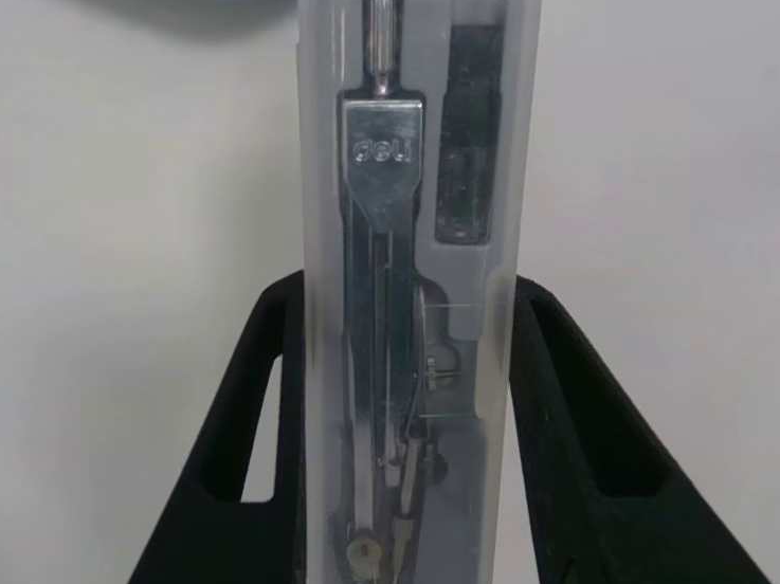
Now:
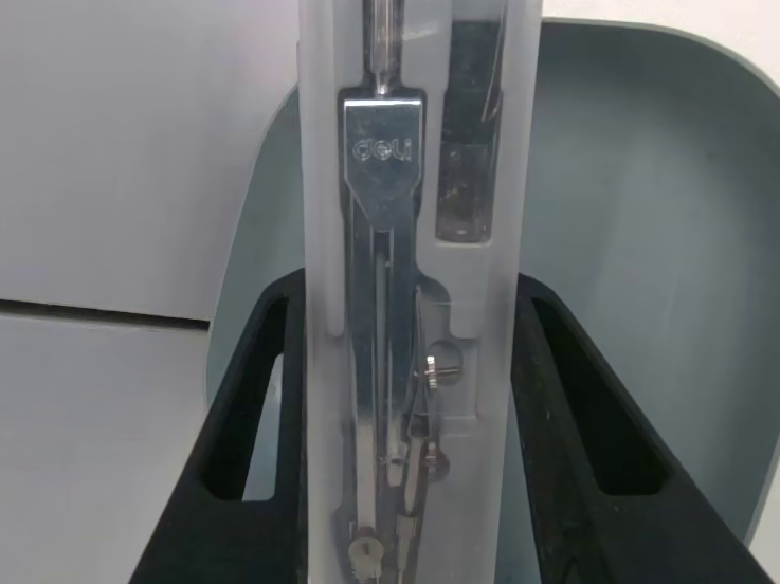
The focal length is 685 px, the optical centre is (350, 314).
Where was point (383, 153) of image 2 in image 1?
moved
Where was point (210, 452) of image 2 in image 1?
on the gripper
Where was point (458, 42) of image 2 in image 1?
moved
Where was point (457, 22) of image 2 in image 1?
moved
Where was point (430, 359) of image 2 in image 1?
moved
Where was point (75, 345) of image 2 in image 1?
out of view
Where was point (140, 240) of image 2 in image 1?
out of view
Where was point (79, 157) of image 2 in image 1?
out of view
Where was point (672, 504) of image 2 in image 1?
on the gripper
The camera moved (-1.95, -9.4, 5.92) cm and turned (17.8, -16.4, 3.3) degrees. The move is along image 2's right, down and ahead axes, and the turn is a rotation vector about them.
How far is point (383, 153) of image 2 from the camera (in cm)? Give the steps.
Same point in image 1: it moved, so can't triangulate
Estimated depth: about 13.0 cm
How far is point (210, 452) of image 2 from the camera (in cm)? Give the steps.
Same point in image 1: it moves with the camera, so can't triangulate
Estimated depth: about 10.5 cm
